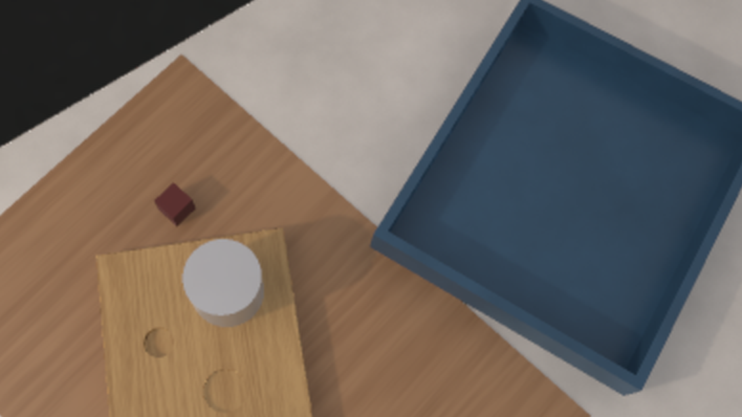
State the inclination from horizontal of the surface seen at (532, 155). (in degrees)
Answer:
0 degrees
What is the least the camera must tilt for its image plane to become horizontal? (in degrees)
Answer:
20 degrees
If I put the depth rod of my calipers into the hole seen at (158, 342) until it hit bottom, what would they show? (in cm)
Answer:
0.6 cm
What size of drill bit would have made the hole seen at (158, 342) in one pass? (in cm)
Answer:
2.1 cm
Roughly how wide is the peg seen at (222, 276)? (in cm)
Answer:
5.2 cm
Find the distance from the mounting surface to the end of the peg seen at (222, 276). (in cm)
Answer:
4.1 cm
